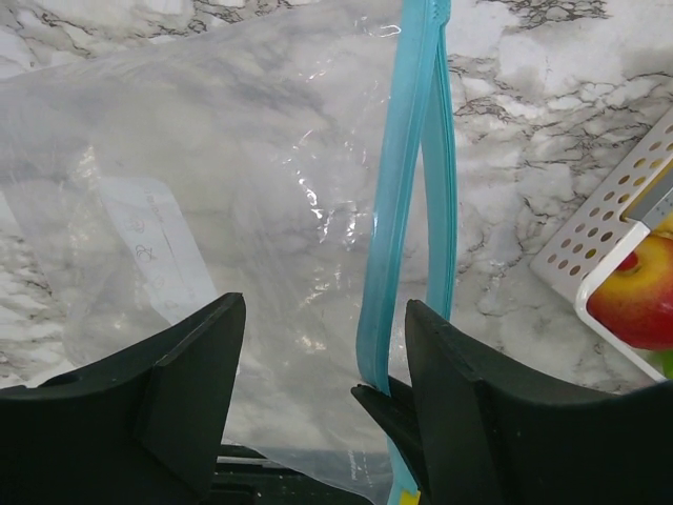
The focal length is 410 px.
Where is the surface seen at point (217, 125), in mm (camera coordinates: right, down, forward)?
(-86, -93, 288)

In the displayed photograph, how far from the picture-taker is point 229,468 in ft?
1.230

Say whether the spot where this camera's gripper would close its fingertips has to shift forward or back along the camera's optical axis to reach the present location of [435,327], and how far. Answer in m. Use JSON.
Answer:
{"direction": "back", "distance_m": 0.038}

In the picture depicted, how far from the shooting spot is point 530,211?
31.8cm

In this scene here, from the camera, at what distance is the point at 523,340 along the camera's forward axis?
13.83 inches

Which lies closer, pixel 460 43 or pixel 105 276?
pixel 460 43

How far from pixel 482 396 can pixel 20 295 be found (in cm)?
36.6

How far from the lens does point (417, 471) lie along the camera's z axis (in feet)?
0.492

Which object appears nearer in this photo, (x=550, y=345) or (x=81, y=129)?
(x=81, y=129)

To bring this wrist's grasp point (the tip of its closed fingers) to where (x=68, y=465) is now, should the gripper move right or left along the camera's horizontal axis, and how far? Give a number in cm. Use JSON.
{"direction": "left", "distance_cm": 3.2}

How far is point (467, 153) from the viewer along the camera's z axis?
30.3cm

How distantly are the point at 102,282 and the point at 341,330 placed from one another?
191 millimetres

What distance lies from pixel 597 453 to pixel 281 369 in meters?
0.320

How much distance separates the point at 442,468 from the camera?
0.097 metres

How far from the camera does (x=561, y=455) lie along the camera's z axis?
0.168ft

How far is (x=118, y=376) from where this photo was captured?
7.5cm

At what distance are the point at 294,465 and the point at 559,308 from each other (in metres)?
0.272

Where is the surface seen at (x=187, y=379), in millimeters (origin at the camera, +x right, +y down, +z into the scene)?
(-35, 28, 96)

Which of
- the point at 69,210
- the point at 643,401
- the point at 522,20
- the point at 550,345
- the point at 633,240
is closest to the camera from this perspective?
the point at 643,401

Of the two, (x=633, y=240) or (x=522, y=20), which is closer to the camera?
(x=633, y=240)

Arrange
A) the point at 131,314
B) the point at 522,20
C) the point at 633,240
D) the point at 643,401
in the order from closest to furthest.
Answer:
the point at 643,401
the point at 633,240
the point at 522,20
the point at 131,314

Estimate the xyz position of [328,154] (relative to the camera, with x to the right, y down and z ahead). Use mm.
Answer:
(-8, -75, 298)

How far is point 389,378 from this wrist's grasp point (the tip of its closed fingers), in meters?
0.036

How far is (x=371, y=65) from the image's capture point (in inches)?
11.11

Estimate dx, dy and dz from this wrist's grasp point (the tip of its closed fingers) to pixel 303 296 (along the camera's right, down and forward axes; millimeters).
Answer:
(-22, 12, 180)

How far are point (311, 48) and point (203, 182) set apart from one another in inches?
4.72

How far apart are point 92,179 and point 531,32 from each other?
326mm
